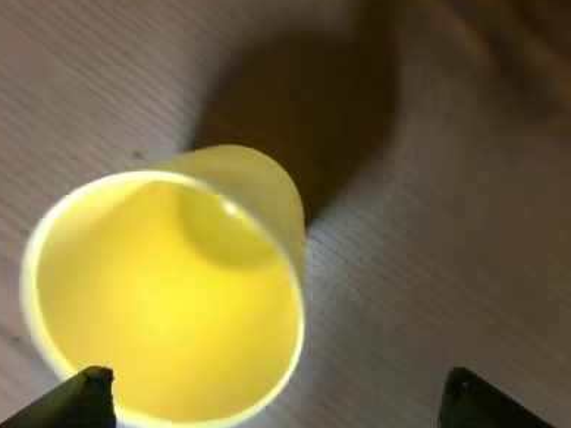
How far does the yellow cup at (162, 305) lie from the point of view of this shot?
From the lens, the yellow cup at (162, 305) is about 16.6 cm away.
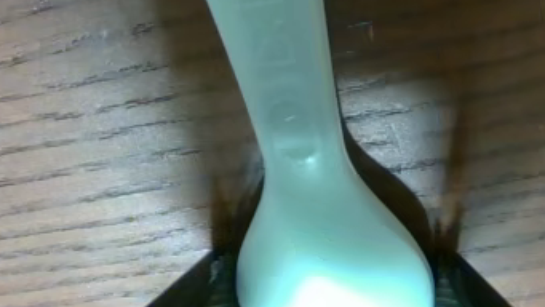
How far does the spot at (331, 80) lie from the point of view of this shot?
From the lens, the spot at (331, 80) is about 7.1 cm away.
